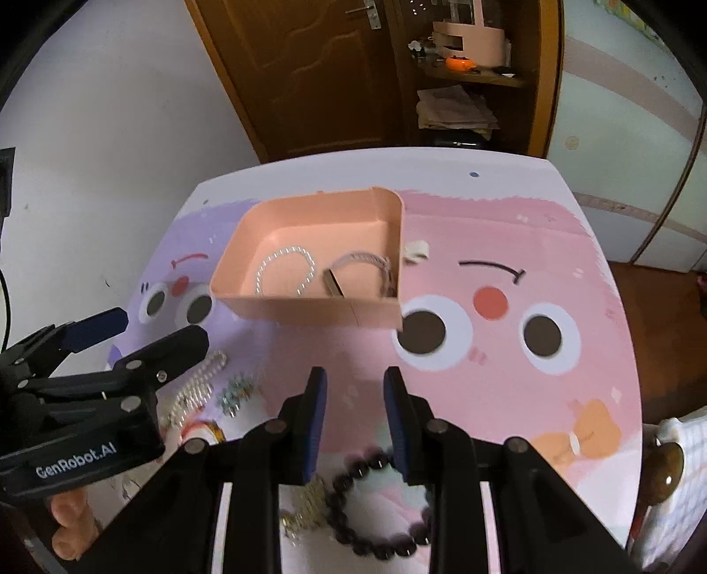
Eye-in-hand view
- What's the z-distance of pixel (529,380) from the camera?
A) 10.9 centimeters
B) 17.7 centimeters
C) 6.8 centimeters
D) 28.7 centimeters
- B
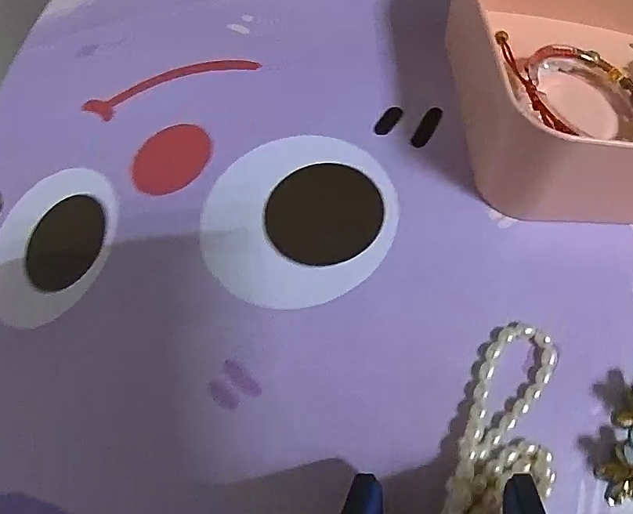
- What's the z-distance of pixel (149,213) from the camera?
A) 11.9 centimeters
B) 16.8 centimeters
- B
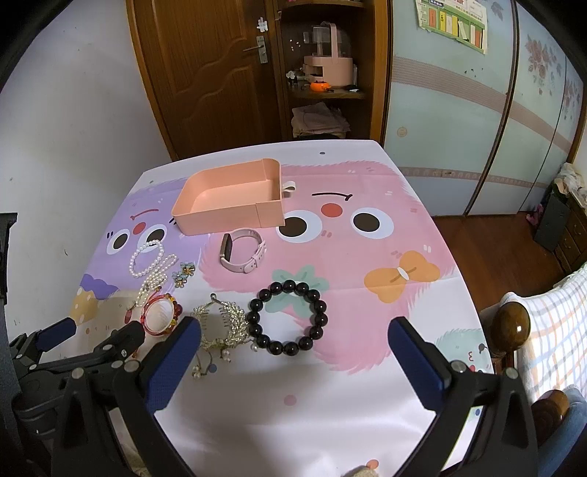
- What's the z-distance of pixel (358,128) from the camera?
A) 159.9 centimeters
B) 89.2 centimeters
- B
